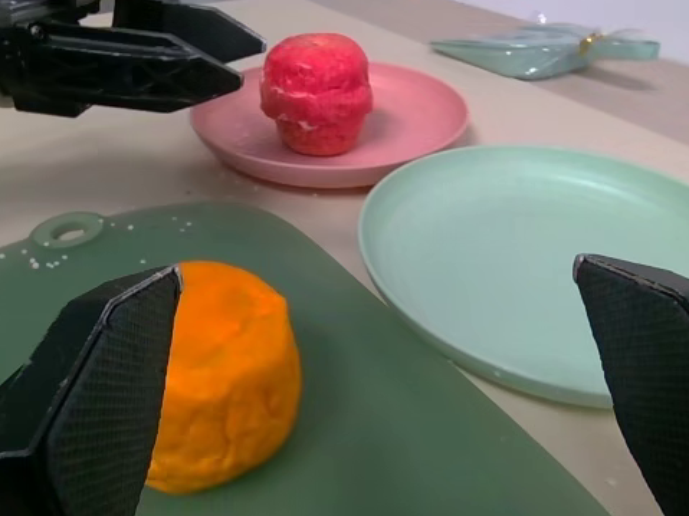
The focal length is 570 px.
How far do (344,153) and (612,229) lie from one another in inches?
6.63

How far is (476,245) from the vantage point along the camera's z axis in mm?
296

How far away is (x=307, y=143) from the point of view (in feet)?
1.196

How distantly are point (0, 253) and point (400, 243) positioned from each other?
0.668 ft

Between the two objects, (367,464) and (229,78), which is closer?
(367,464)

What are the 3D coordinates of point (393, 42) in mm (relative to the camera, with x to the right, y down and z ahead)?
(52, -233, 611)

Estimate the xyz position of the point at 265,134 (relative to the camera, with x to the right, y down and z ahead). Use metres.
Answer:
(-0.056, -0.087, 0.398)

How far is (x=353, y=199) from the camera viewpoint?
338mm

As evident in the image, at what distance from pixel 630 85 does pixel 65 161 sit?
472 mm

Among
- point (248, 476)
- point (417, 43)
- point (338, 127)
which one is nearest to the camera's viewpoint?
point (248, 476)

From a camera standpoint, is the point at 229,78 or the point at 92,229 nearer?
the point at 229,78

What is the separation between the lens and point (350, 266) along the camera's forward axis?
28.4 cm

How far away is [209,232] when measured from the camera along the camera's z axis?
302 mm

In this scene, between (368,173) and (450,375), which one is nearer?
(450,375)

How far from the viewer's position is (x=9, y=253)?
280 mm

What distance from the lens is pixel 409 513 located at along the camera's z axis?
0.179 metres

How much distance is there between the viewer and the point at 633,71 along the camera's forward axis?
0.542m

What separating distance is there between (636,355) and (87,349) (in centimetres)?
7.5

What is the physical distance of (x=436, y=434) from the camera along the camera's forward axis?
20.4 centimetres

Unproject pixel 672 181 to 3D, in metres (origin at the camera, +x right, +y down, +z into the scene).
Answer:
(0.175, -0.041, 0.308)

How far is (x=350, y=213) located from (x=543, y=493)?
182mm

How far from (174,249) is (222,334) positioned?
13.5 centimetres

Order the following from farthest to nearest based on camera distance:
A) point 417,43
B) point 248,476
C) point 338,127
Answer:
point 417,43 > point 338,127 > point 248,476
